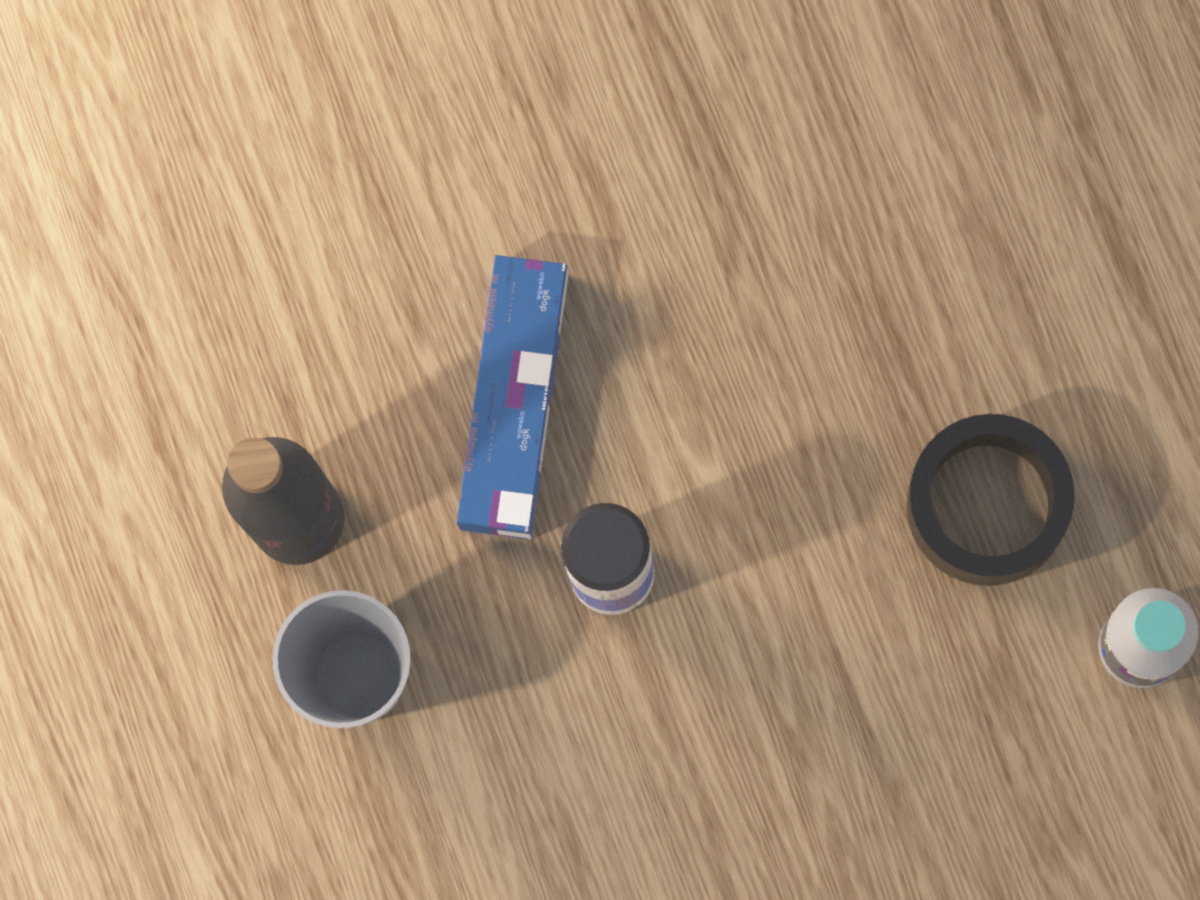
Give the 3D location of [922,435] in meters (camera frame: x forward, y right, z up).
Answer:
(2.530, 0.203, 0.009)

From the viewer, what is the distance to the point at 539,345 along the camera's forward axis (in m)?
2.509

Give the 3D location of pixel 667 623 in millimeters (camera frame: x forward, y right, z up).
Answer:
(2517, 42, -109)

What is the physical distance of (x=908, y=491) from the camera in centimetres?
250.3

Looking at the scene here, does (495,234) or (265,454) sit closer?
(265,454)

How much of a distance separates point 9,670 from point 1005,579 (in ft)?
2.052

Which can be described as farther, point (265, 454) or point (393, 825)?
point (393, 825)

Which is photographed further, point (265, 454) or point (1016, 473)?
point (1016, 473)

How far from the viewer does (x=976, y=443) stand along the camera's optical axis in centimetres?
251.3

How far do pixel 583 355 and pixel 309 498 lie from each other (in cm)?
24.4

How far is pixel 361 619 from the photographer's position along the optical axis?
2.474 metres

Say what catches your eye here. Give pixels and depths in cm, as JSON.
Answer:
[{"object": "bottle", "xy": [282, 499], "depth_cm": 236.0}, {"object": "can", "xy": [608, 558], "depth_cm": 238.9}]

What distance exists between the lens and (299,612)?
2415 millimetres

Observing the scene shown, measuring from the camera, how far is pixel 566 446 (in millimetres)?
2536

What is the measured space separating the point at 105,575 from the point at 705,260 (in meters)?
0.428

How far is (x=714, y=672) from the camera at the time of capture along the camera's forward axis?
2511mm

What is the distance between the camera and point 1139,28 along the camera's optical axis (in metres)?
2.565

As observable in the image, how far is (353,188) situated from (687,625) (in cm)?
35.2
